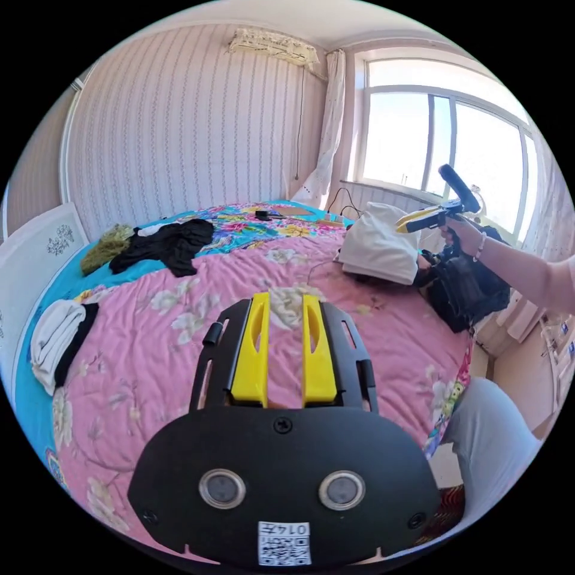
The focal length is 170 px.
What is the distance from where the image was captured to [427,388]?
276 mm

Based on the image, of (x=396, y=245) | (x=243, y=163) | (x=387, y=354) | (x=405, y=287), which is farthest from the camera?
(x=243, y=163)

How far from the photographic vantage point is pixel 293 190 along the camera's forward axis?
79.46 inches

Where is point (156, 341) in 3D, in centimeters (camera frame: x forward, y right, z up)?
(33.2, -33.0, -11.8)

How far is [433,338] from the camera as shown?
394 millimetres

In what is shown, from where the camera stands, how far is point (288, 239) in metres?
0.877

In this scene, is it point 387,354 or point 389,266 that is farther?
point 389,266

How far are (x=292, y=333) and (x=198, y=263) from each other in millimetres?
489

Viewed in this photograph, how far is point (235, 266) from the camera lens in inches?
24.02

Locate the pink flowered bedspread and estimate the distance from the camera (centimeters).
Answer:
(197,335), 37.2 centimeters

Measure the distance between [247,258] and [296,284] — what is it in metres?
0.248

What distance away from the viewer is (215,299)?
47.8 centimetres

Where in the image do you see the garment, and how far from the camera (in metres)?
[378,249], 0.492 metres

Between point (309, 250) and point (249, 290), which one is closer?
point (249, 290)

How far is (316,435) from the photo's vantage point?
0.043 m

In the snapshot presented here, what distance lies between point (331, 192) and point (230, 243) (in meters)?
1.872

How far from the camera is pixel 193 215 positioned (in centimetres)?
133.0

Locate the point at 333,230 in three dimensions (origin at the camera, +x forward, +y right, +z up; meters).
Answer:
(1.108, 0.305, 0.438)

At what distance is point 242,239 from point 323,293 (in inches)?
22.88
